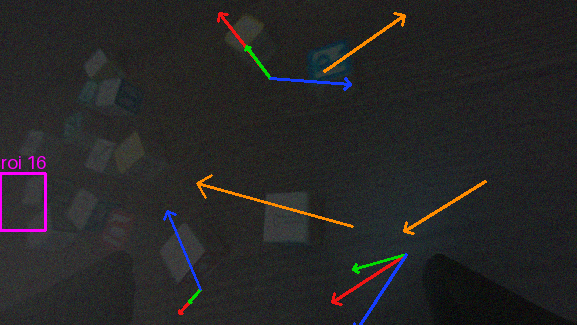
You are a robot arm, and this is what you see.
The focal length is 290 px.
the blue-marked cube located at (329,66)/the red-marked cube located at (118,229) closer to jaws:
blue-marked cube
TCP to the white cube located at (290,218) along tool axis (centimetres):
7.7
